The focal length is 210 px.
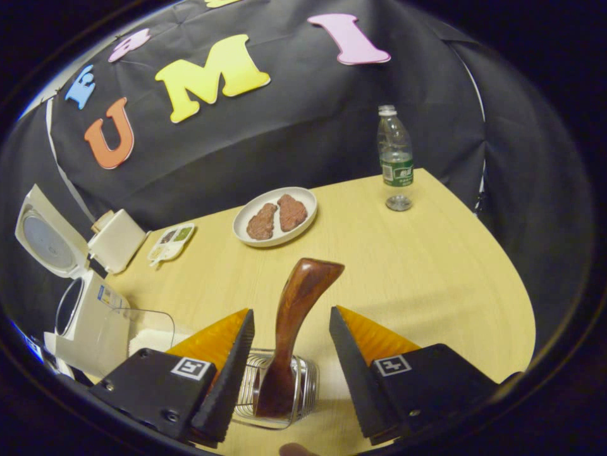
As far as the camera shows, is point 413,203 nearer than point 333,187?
Yes

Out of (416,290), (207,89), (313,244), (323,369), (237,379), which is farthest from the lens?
(207,89)

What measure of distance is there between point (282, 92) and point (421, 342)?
0.690 metres

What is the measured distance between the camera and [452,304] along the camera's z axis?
191 millimetres

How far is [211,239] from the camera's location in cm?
48.9

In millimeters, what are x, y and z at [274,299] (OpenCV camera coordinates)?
(-43, 123, 290)

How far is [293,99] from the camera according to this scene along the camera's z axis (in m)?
0.474

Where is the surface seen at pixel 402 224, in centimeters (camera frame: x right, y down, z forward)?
(18.0, -0.8, 33.9)

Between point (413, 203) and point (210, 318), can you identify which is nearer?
point (210, 318)

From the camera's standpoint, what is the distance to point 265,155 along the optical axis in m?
0.582

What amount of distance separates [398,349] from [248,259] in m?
0.344

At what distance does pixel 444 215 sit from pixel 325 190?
0.980ft

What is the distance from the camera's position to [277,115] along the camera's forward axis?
506 mm

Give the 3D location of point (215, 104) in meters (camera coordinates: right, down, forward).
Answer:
(-0.262, -0.437, 0.474)

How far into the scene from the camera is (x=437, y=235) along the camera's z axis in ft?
0.955

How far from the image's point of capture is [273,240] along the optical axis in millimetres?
379

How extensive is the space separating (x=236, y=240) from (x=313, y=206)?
197 mm

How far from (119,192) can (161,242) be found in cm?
43.1

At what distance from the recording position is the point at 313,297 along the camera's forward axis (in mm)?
114

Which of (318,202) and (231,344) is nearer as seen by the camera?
(231,344)

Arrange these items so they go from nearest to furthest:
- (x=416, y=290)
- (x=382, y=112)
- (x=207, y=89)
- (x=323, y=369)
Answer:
(x=323, y=369) → (x=416, y=290) → (x=382, y=112) → (x=207, y=89)

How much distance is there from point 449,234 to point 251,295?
1.167ft

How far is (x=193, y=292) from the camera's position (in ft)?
1.135
